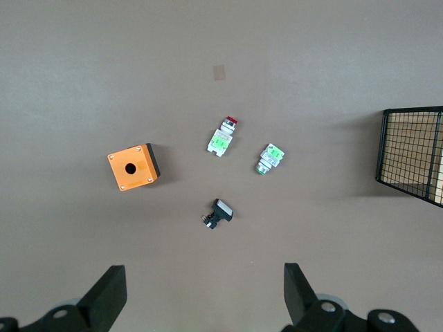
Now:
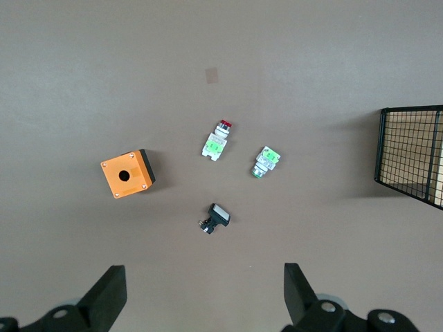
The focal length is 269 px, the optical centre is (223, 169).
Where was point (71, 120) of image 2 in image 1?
[79, 112]
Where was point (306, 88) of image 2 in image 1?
[311, 87]
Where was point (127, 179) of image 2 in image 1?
[133, 172]
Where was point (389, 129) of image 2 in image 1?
[391, 130]
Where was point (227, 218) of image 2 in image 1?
[230, 214]
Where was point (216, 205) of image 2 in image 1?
[219, 200]
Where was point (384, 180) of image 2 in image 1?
[385, 180]
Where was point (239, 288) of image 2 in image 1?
[239, 284]
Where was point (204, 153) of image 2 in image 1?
[209, 149]
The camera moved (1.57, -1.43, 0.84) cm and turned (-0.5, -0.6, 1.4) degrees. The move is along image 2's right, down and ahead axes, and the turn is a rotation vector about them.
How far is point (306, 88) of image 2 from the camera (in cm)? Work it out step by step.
Same point in image 1: (311, 87)
Lens distortion: small
Corrected for the turn = (311, 87) rotated by (0.5, 0.6, -1.4) degrees = (312, 82)
Parallax in x = 312 - 306 = 6 px, too small to triangulate
Depth by eye ≈ 54.8 cm
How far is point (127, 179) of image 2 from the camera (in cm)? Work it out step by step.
Same point in image 1: (133, 172)
Lens distortion: small
Corrected for the turn = (133, 172) rotated by (0.5, 0.6, -1.4) degrees = (136, 172)
Parallax in x = 136 - 127 = 9 px, too small to triangulate
Depth by eye ≈ 52.8 cm
